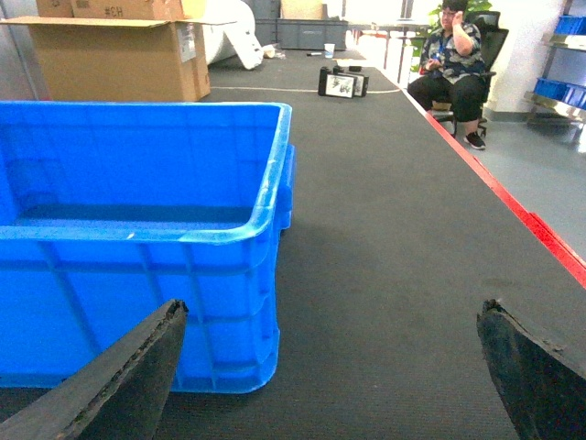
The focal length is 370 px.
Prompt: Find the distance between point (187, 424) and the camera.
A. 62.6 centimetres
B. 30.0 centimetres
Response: B

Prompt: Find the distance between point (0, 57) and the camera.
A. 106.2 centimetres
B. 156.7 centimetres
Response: A

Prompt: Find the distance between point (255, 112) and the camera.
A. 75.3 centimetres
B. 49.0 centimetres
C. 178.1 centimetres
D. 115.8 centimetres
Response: B

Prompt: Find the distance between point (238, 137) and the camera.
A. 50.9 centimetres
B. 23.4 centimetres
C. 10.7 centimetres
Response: A

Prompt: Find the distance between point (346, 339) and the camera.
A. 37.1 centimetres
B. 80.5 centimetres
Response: A

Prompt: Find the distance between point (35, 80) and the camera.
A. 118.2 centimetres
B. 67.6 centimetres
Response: A

